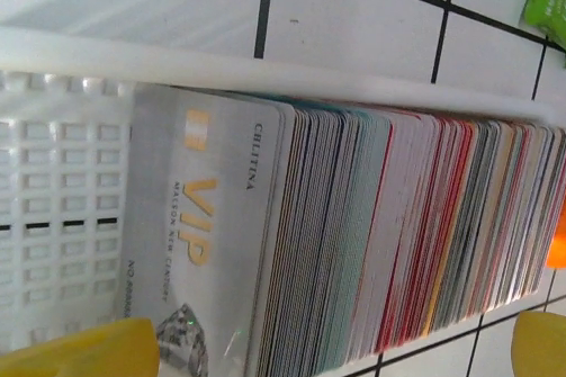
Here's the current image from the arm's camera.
Q: left shift needed to align gripper with the credit cards at pixel (412, 225)? Return a boolean.
A: false
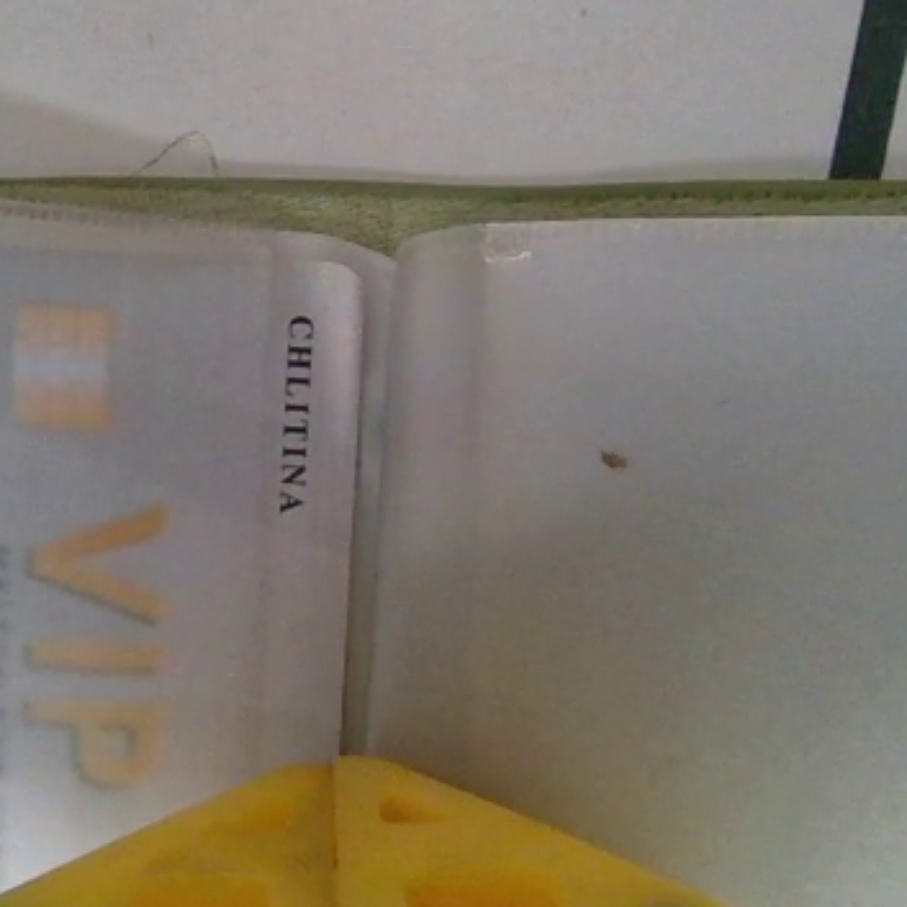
Q: left shift needed to align gripper with the pale card at pixel (42, 566)? Return a boolean.
A: true
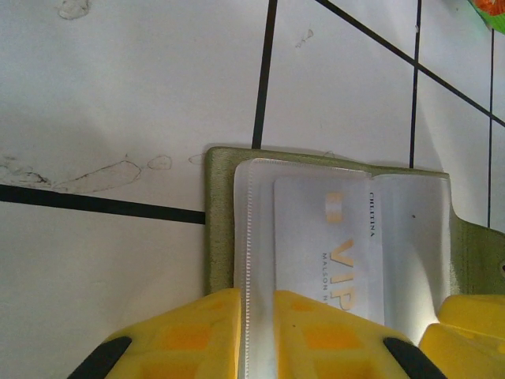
Q: left shift needed to align gripper with the silvery VIP card at pixel (331, 245)? Return a boolean.
A: false
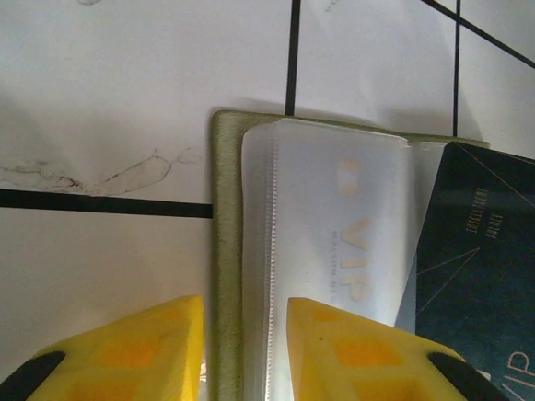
Q: left shift needed to align gripper with the dark card at pixel (471, 263)? Return a boolean.
A: false
